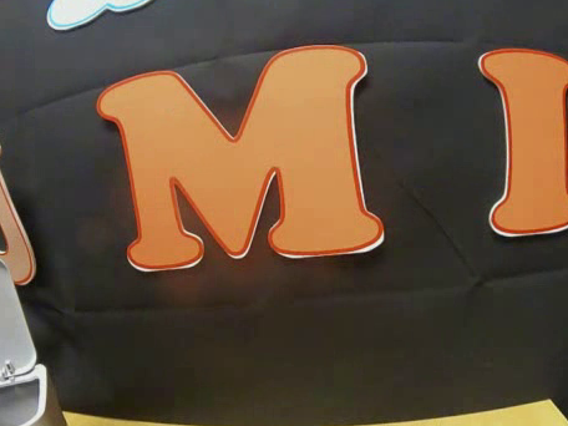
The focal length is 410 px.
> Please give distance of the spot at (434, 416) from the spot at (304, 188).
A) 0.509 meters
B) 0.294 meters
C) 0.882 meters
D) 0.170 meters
A
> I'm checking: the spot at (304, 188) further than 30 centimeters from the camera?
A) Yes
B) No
A
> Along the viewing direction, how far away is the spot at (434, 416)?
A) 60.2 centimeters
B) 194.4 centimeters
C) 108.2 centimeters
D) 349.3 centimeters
A
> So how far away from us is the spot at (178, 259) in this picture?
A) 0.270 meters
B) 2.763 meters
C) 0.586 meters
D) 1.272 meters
C
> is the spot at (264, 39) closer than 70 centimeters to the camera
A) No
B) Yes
B
